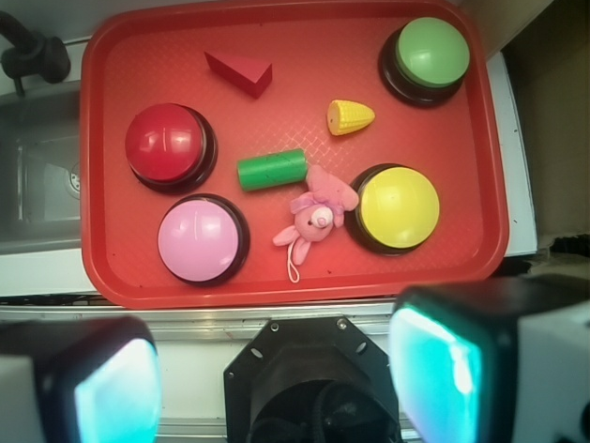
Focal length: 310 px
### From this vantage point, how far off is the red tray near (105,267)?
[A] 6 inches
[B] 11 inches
[B] 11 inches

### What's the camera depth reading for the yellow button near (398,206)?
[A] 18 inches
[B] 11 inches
[B] 11 inches

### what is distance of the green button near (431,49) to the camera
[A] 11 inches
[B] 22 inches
[A] 11 inches

